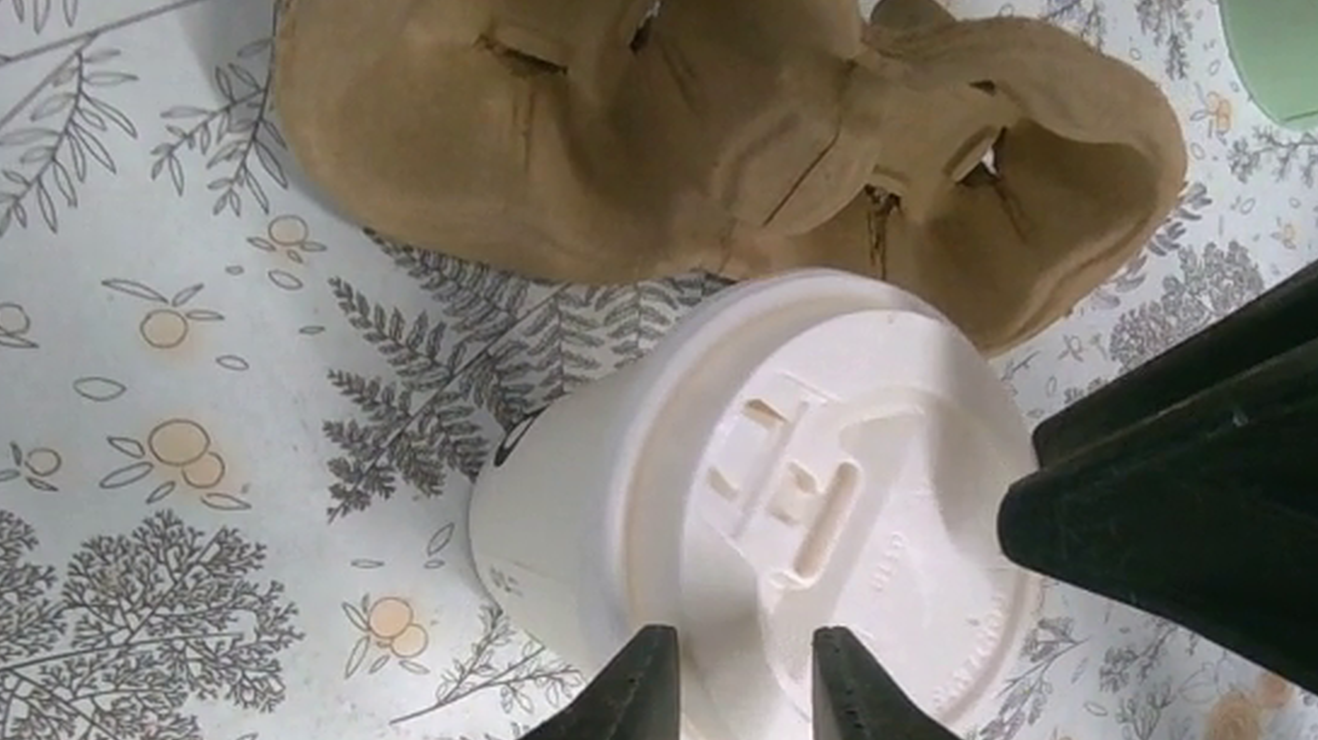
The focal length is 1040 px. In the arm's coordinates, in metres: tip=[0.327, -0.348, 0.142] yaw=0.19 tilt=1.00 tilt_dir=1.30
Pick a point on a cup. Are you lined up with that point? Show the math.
Cup: at (748, 496)
Where the gripper would land if lowered vertically: (719, 626)
Offset right in the picture ≈ 0.005 m
Offset up in the picture ≈ 0.018 m
Picture right, in the arm's axes = (cos(yaw), sin(yaw)) = (cos(0.19), sin(0.19)) = (0.982, 0.189)
Picture up, in the arm's axes = (-sin(yaw), cos(yaw)) = (-0.189, 0.982)
Move = offset right × picture right + offset up × picture up = 0.005 × (0.982, 0.189) + 0.018 × (-0.189, 0.982) = (0.002, 0.019) m
Target = tip + move = (0.327, -0.348) + (0.002, 0.019) = (0.329, -0.329) m
Distance to move = √(0.002² + 0.019²) = 0.019 m
Lined up (within 0.02 m)? 0.019 < 0.02, so yes
